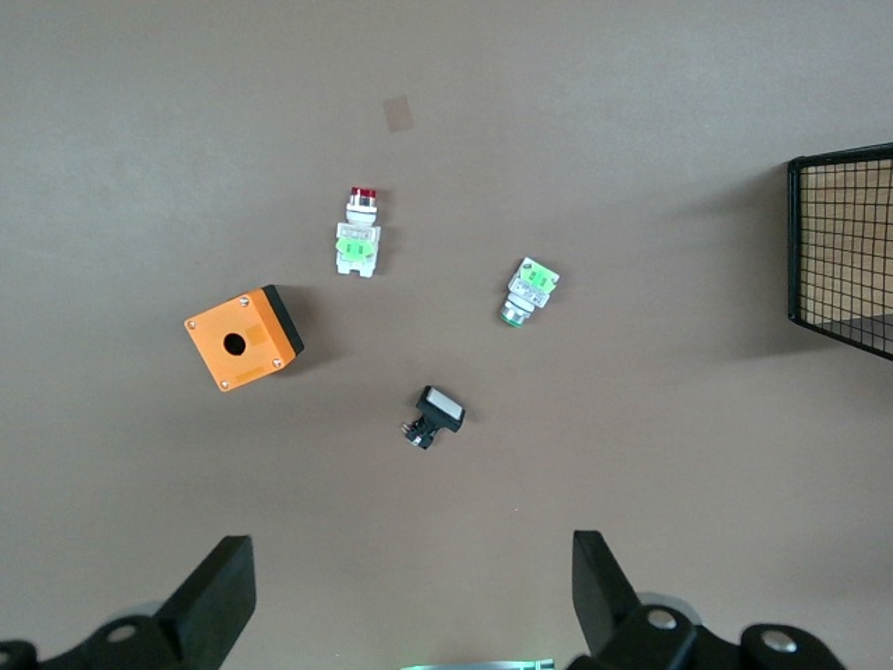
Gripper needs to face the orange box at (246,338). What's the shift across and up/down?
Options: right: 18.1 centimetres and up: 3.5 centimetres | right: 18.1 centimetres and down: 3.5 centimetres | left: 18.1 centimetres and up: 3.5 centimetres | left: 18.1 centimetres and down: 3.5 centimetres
left: 18.1 centimetres and up: 3.5 centimetres
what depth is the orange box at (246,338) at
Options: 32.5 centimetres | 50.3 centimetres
50.3 centimetres
